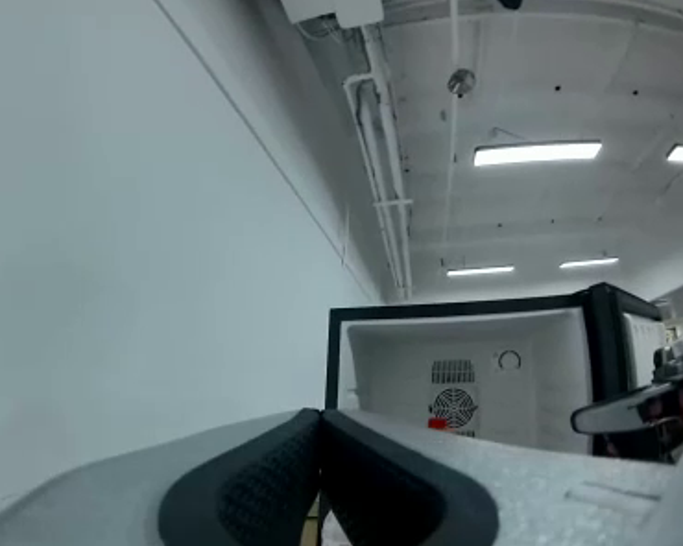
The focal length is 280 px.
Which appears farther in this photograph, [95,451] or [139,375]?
[139,375]

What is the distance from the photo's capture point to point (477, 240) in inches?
181.19

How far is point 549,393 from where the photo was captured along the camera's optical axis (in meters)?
0.43

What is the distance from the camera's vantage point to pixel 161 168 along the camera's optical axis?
67.1 cm

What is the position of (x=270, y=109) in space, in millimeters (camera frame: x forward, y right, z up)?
(1338, -368, 879)

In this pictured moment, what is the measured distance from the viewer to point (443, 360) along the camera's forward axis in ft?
1.89

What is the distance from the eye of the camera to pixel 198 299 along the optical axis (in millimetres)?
795

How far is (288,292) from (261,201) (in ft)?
1.60

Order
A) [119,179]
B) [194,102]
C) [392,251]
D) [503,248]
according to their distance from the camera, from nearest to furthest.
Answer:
[119,179]
[194,102]
[392,251]
[503,248]

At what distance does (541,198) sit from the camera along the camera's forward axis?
11.560ft

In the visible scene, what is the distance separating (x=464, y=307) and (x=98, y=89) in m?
0.91

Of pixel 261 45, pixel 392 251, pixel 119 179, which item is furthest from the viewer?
pixel 392 251

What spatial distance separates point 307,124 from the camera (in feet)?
6.20

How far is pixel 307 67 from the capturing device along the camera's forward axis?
70.70 inches

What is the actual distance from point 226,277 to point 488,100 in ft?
9.92

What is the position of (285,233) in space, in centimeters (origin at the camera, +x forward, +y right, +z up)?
(144.4, -29.7, 21.2)

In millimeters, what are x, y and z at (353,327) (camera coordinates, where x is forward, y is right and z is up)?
(457, 20, -90)

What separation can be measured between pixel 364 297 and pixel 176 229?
8.871 ft

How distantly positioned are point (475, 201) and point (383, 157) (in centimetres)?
219.3

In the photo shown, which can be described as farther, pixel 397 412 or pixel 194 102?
pixel 194 102

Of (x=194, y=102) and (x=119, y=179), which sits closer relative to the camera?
(x=119, y=179)

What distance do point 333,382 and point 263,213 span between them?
3.213ft

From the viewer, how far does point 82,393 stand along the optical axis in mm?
410
